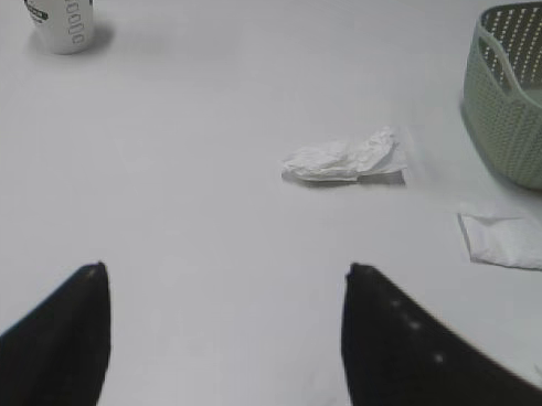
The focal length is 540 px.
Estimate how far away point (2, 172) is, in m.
0.467
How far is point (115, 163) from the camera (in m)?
0.476
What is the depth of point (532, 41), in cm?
49.2
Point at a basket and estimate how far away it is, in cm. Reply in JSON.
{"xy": [533, 106], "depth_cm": 39.2}
